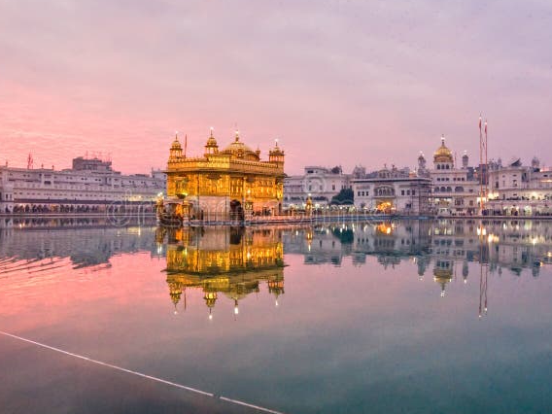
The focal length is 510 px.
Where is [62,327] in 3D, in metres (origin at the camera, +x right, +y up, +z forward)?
(-4.04, -2.29, 9.59)

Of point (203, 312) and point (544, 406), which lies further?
point (203, 312)

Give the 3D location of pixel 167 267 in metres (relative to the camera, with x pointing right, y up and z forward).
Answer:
(-3.93, -2.21, 18.47)

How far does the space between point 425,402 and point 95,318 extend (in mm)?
6866

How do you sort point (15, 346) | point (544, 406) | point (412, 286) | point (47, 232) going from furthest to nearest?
point (47, 232), point (412, 286), point (15, 346), point (544, 406)

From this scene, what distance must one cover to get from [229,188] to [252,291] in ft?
138

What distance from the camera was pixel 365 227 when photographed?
54728 mm

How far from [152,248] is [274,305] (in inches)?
620

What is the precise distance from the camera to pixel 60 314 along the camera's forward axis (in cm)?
1069

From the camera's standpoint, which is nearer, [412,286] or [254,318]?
[254,318]

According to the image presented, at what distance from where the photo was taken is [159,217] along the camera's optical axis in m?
52.8

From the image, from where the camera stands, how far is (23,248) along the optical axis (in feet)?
81.9

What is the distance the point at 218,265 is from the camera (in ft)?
61.8

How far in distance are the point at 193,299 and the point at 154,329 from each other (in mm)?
2905

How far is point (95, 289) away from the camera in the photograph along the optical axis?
1392 cm

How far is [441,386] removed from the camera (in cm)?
696

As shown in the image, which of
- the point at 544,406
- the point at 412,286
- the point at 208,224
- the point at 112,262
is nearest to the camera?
the point at 544,406

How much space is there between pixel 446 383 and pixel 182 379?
3.57 meters

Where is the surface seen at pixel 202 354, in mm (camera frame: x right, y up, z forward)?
(-1158, -2318, 8062)

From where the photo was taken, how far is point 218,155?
54580 millimetres

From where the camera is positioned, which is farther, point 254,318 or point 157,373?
point 254,318

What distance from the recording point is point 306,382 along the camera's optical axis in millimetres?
6959

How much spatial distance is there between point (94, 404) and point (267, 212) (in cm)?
5670
